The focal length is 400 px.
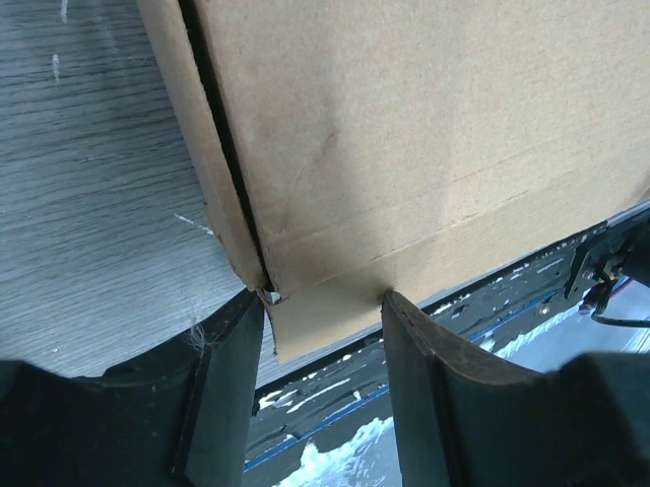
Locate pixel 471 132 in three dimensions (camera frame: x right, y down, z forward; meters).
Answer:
(0.046, -0.035, 0.124)

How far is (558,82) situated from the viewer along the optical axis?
13.1 centimetres

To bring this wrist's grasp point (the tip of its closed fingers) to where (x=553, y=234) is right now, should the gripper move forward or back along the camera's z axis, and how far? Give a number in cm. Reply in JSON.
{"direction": "forward", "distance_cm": 4.5}

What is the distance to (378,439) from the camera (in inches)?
14.01

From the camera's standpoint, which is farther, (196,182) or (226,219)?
(196,182)

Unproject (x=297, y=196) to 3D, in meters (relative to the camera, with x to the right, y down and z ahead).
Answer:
(-0.007, -0.013, 0.105)

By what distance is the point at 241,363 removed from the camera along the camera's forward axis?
109 millimetres

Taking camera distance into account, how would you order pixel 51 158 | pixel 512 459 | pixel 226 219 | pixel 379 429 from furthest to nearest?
pixel 379 429 > pixel 51 158 > pixel 226 219 > pixel 512 459

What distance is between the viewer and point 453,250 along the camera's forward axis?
0.156 metres

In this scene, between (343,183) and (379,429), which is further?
(379,429)

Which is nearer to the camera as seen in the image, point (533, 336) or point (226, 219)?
point (226, 219)

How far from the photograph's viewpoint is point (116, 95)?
0.125 m

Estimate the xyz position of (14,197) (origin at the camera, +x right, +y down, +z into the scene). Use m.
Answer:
(-0.099, -0.015, 0.125)

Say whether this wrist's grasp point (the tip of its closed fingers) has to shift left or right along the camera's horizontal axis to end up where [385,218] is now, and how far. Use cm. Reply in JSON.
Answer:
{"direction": "right", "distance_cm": 2.1}

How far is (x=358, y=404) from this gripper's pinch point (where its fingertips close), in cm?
19.0

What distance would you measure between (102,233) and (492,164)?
142 mm

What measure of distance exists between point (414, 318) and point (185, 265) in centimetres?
10.4

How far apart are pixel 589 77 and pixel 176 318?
0.622 feet

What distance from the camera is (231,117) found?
8.7 centimetres

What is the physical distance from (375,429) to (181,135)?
296mm

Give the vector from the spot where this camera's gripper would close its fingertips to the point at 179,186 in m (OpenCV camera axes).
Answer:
(-0.053, -0.039, 0.001)

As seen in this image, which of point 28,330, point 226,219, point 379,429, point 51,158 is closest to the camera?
point 226,219

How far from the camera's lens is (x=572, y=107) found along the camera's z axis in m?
0.141

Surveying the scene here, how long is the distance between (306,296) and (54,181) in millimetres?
90

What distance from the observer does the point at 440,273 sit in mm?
161

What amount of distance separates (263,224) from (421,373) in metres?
0.053

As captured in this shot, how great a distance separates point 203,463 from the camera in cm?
7.8
